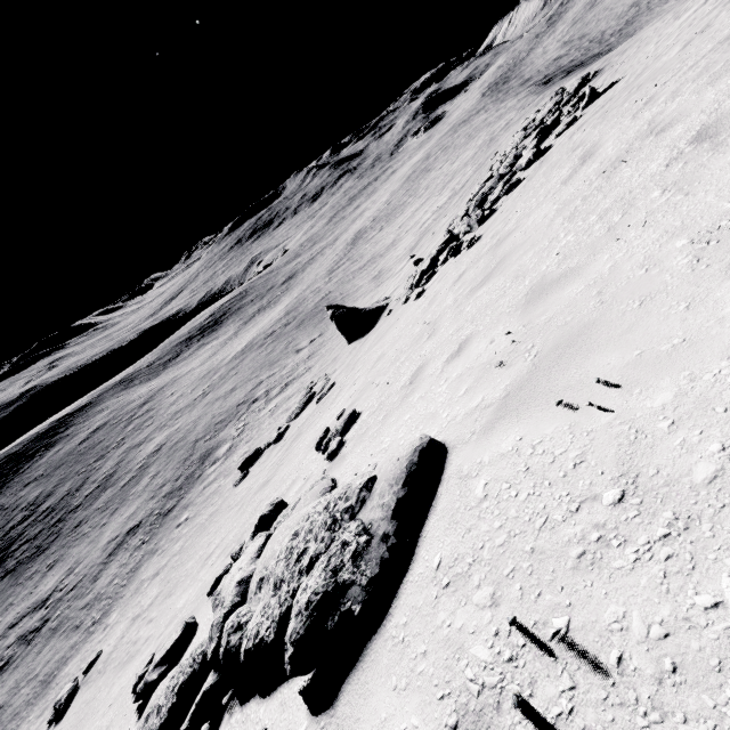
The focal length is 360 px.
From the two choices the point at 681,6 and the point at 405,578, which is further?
the point at 681,6

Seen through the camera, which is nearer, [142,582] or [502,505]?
[502,505]

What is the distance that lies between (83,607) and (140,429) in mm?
18637

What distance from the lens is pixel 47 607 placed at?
2028cm

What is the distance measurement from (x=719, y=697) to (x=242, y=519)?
36.7ft

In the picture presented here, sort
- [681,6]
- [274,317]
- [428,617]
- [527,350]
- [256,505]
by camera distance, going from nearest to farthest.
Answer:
1. [428,617]
2. [527,350]
3. [256,505]
4. [681,6]
5. [274,317]

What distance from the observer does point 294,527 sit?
168 inches

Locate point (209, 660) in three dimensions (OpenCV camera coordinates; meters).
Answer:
(-1.72, 3.27, 4.03)

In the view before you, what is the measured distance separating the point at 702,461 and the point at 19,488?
54.8 m

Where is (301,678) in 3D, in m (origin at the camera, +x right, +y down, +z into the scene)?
(-0.49, 2.45, 2.85)

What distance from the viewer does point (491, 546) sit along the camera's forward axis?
7.00 feet

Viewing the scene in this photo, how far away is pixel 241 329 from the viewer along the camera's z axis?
50281mm

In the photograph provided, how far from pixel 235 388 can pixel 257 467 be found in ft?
45.4

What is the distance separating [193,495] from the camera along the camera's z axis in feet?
60.1

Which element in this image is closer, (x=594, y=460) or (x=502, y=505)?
(x=594, y=460)

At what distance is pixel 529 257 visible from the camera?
5.55 metres

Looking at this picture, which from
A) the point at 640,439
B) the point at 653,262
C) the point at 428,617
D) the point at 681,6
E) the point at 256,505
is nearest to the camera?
the point at 640,439

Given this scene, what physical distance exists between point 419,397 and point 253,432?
51.3 ft

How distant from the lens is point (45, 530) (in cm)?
2839

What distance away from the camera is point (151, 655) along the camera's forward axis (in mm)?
8000

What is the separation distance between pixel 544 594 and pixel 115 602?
19997 millimetres

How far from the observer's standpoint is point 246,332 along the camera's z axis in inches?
1746

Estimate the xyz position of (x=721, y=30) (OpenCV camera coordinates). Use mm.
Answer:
(6275, -5894, 6426)
